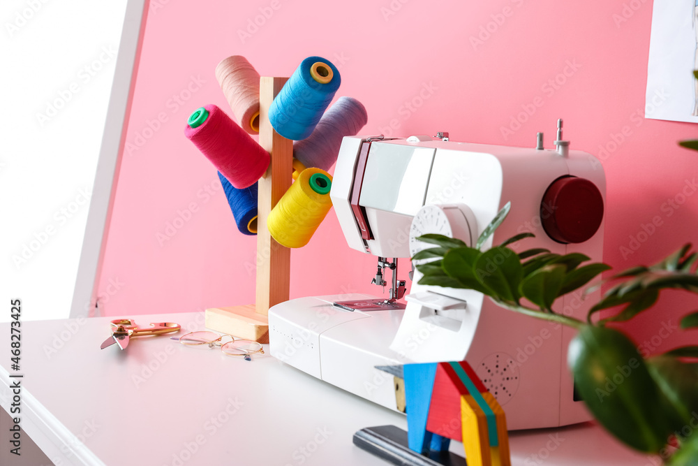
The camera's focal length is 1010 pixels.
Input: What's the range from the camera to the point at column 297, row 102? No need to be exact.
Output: About 46 in.
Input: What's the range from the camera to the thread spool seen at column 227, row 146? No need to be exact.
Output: About 47 in.
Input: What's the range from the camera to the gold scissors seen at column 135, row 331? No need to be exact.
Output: About 47 in.
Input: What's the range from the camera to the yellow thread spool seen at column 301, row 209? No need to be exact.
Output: About 47 in.
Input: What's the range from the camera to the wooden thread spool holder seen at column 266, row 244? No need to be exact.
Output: About 49 in.
